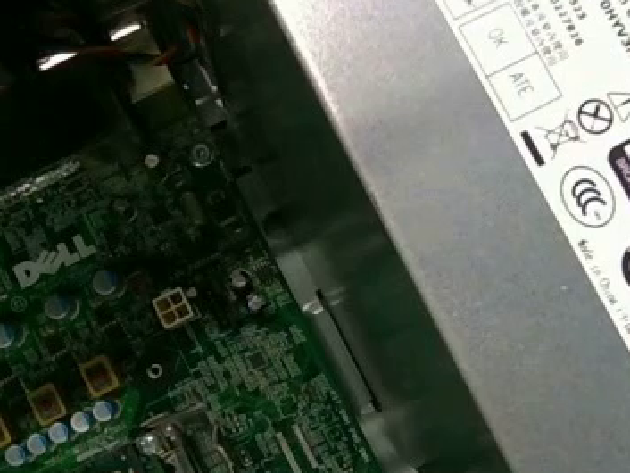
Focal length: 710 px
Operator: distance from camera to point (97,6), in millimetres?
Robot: 189 millimetres
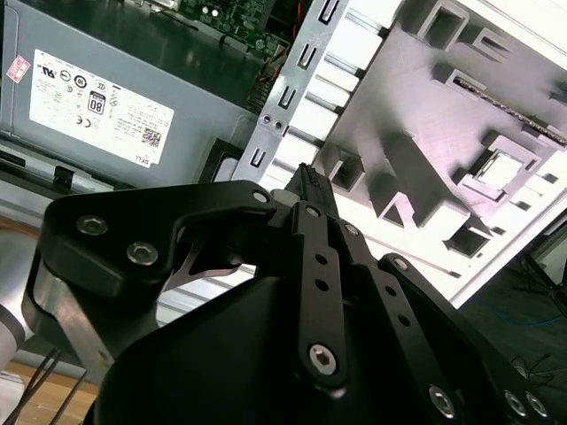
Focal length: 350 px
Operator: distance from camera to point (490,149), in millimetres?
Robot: 352 millimetres
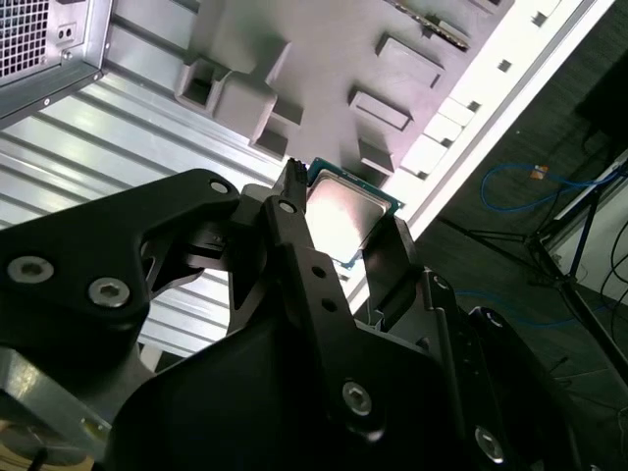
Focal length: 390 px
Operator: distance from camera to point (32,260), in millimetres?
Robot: 64 millimetres
